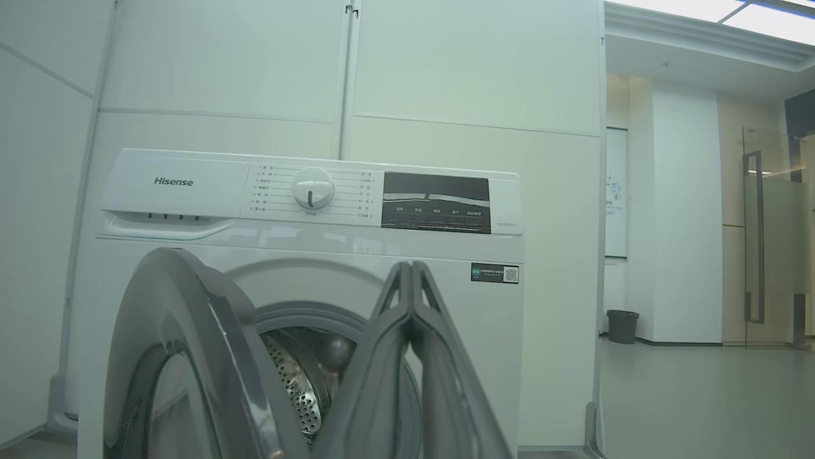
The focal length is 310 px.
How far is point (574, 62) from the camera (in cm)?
109.3
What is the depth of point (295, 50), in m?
1.01
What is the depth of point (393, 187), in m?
0.42
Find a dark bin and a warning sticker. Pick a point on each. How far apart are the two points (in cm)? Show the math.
Dark bin: at (621, 317), depth ≈ 315.8 cm
Warning sticker: at (485, 273), depth ≈ 41.3 cm
Difference in the image plane ≈ 229.1 cm
Depth difference = 315.8 - 41.3 = 274.5 cm
Straight-line distance = √(difference in the image plane² + depth difference²) = √(229.1² + 274.5²) = 357.5 cm
